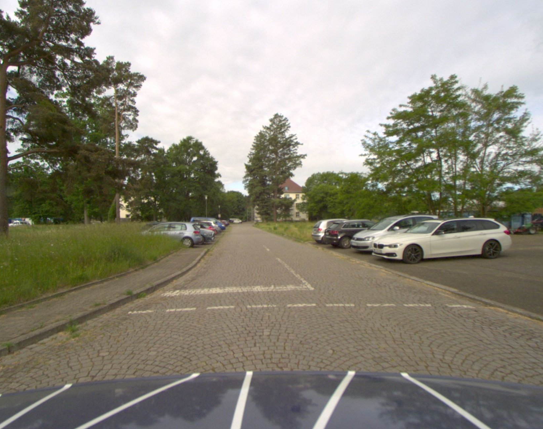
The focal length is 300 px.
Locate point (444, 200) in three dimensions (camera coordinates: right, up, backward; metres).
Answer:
(12.64, 1.02, -23.35)

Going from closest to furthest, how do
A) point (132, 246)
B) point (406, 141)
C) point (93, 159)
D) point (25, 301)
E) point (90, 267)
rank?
point (25, 301)
point (90, 267)
point (132, 246)
point (93, 159)
point (406, 141)

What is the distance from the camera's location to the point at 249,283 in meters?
7.91

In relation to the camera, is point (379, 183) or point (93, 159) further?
point (379, 183)

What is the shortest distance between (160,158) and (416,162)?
54481mm

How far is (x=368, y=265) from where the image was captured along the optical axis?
11399 mm

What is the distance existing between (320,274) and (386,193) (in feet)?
47.4

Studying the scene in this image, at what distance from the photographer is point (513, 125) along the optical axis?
19423mm

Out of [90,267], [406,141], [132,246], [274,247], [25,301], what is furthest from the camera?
[406,141]

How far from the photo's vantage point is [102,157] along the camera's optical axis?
1736 cm

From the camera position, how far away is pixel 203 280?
8.47 metres

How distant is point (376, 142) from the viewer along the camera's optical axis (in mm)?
22802

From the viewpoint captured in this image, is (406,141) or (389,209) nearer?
(389,209)

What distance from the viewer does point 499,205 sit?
21837 mm

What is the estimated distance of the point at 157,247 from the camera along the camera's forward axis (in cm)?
1252

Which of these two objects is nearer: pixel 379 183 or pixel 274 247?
pixel 274 247

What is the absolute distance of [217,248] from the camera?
18258 millimetres

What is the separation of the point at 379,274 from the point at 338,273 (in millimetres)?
1410

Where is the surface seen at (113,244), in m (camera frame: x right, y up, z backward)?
(-5.07, -0.97, -9.25)

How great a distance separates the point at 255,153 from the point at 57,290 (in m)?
74.6

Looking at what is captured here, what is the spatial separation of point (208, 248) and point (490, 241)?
13.1 metres

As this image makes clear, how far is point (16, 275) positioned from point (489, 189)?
23.3 meters

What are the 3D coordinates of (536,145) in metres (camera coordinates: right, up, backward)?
(16.88, 4.36, -20.84)
